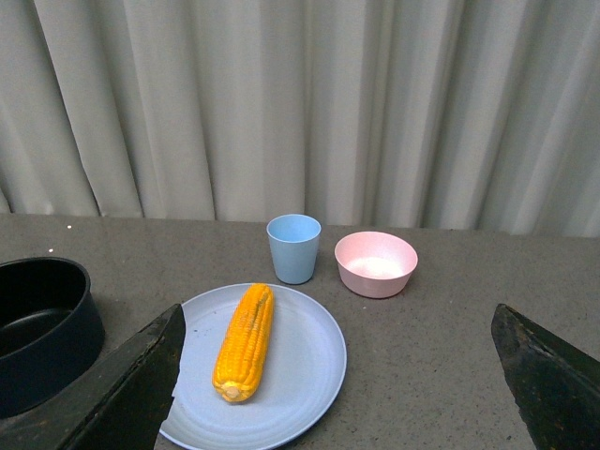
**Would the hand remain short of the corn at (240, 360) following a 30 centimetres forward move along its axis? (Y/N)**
N

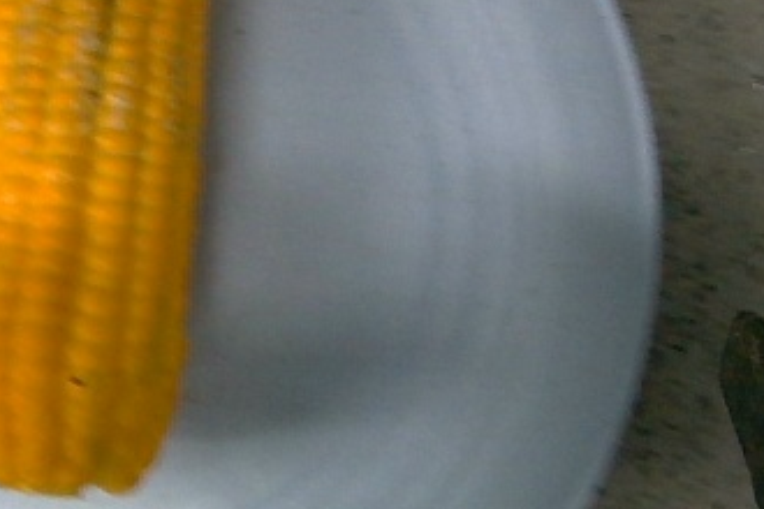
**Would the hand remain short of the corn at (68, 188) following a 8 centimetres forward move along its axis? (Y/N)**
N

